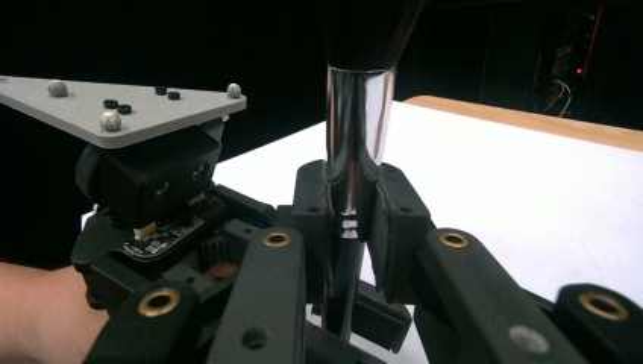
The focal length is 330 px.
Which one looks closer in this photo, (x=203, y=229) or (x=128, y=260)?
(x=128, y=260)

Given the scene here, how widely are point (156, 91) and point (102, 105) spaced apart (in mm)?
22

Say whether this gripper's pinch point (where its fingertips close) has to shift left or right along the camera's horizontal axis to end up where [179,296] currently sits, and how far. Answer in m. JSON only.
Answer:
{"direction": "left", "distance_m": 0.034}

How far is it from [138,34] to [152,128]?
0.89 m

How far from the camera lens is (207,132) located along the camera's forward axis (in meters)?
0.15

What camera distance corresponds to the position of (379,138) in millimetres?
85

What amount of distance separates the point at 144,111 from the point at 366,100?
0.276 feet

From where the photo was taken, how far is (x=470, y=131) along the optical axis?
0.43m

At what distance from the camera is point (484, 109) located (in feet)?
1.72

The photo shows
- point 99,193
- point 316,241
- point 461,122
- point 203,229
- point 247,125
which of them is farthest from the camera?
point 247,125

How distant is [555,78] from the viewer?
1563 millimetres

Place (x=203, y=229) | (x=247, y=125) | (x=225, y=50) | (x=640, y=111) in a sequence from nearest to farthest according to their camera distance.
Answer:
1. (x=203, y=229)
2. (x=225, y=50)
3. (x=247, y=125)
4. (x=640, y=111)

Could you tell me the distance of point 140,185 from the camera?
0.12 metres

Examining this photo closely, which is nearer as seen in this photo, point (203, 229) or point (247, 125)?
point (203, 229)

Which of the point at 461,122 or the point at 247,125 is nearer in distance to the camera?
the point at 461,122

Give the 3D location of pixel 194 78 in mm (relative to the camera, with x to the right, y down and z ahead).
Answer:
(-366, -299, 952)

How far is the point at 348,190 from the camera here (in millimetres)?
91

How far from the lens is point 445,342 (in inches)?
2.59

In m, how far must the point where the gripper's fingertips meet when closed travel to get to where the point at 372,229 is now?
0.02

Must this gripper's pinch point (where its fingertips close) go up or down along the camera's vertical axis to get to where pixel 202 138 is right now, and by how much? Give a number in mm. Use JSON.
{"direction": "up", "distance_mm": 25}

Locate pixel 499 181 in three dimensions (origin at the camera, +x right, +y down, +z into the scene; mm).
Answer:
(175, 0, 321)

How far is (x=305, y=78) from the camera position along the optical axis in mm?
1250

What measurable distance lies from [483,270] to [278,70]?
117.7 centimetres

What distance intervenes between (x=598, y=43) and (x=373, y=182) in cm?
196.5

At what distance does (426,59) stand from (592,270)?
1.38 m

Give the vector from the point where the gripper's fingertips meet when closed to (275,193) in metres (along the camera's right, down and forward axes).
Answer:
(-0.061, 0.007, 0.261)

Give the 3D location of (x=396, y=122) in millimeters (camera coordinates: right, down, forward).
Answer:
(114, -89, 496)
